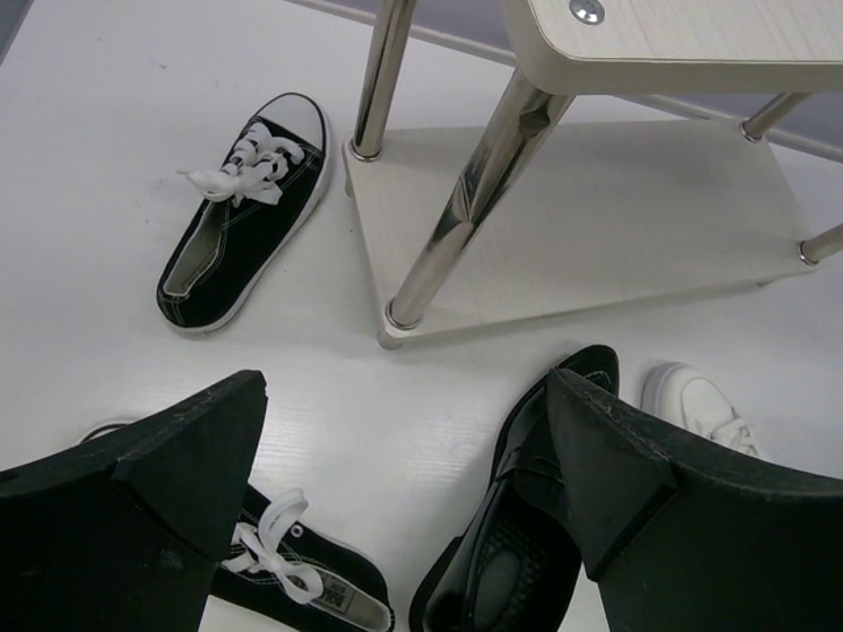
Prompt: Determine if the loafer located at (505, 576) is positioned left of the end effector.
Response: No

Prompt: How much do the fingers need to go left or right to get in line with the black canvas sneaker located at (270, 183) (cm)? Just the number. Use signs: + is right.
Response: -12.3

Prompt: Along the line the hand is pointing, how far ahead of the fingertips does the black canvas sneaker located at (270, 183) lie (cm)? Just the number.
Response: 28.3

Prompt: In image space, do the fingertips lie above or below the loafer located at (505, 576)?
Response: Above

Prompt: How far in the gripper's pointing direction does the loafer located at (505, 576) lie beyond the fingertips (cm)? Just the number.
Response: 0.7

